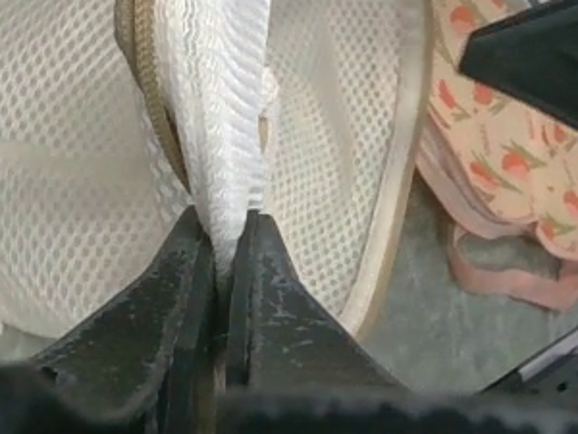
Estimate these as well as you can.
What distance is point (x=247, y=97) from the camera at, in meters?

0.134 meters

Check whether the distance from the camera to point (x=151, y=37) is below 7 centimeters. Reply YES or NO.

NO

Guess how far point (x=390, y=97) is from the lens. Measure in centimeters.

34.2 centimeters

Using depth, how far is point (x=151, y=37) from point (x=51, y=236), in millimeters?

200 millimeters

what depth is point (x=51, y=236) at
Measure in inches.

11.9 inches

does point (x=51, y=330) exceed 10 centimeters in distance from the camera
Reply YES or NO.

YES

